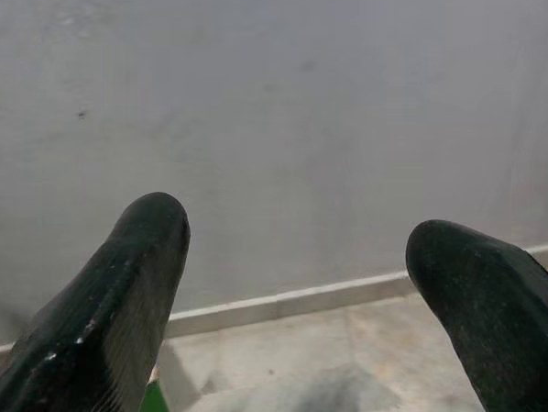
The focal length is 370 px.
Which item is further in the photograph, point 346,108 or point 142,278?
point 346,108

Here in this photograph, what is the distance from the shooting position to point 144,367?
74 mm

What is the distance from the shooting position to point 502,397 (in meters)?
0.068

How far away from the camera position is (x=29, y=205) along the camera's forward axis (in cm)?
77.9

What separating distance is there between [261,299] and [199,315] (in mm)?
164

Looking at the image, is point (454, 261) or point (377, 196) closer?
point (454, 261)

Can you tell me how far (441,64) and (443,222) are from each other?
734mm

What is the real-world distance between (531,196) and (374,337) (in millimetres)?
514

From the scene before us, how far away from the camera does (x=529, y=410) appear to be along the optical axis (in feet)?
0.205

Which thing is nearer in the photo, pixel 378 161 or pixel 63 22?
pixel 63 22

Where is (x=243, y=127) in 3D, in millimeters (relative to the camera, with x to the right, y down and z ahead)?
(-59, -154, 729)

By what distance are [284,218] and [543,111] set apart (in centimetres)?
59.0

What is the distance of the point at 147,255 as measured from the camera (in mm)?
72

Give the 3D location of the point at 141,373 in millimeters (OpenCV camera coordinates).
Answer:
(-25, 32, 72)

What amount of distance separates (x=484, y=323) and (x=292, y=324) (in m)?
0.974

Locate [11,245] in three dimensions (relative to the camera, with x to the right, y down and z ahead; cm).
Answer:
(-55.9, 8.4, 80.4)

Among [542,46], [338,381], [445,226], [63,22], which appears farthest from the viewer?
[338,381]

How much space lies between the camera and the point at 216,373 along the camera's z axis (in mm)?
913

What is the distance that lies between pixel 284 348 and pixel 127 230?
93.9 cm

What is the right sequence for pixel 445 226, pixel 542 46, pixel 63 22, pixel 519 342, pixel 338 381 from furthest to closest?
pixel 338 381 > pixel 542 46 > pixel 63 22 > pixel 445 226 > pixel 519 342

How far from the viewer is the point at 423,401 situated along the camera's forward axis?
82.1cm

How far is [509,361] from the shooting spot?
0.066 metres

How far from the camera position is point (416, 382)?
0.854 m
